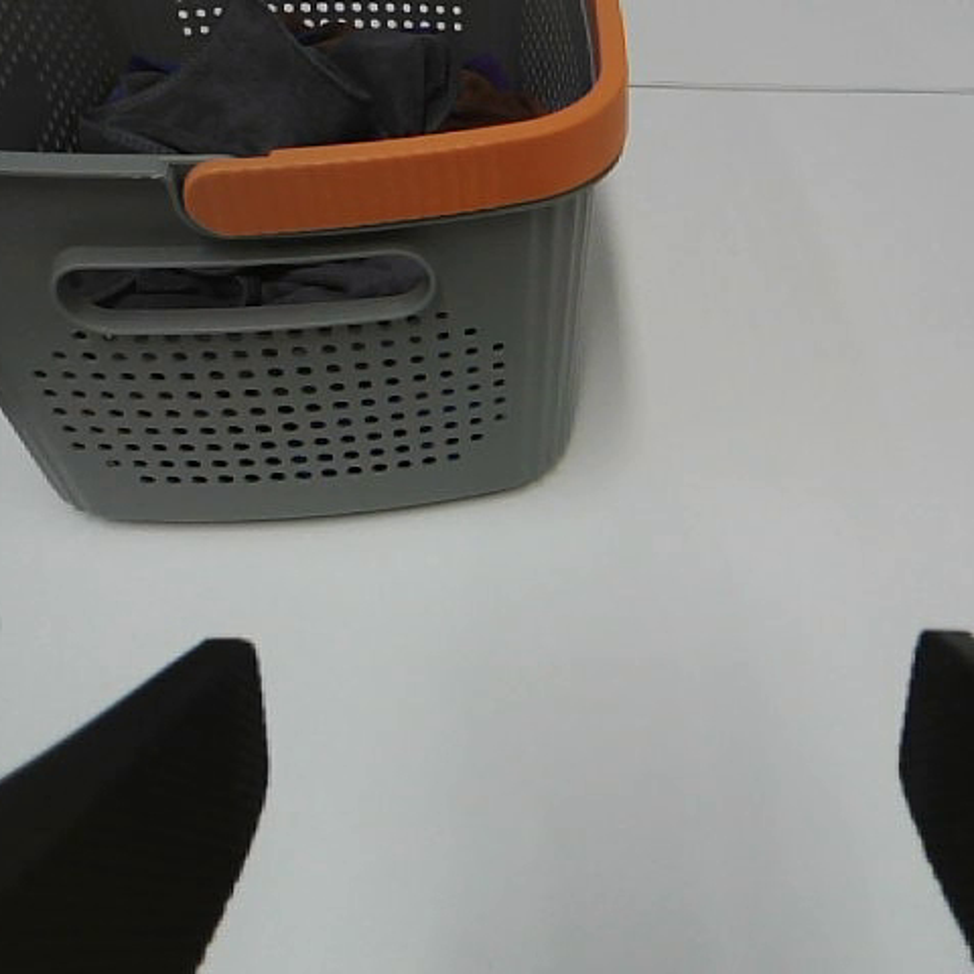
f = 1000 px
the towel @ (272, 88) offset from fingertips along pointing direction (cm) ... 40.3
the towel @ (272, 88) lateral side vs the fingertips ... left
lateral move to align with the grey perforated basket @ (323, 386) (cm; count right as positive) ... -9.3
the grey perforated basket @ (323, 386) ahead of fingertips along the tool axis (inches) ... 10.1
